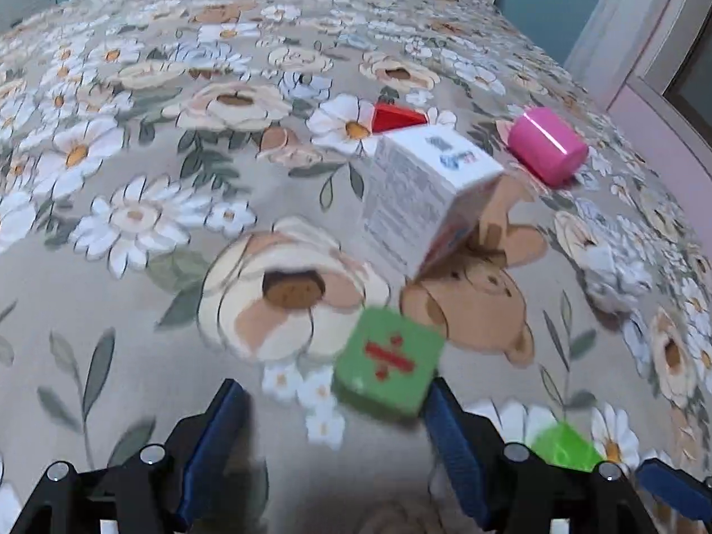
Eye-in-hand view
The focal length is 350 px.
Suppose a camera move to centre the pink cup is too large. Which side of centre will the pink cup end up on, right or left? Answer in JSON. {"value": "left"}
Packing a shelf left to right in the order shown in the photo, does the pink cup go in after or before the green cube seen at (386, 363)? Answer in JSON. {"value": "after"}
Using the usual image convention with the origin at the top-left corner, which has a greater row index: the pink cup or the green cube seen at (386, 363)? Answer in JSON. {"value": "the green cube"}
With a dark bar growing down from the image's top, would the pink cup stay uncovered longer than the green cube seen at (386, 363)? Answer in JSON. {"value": "no"}
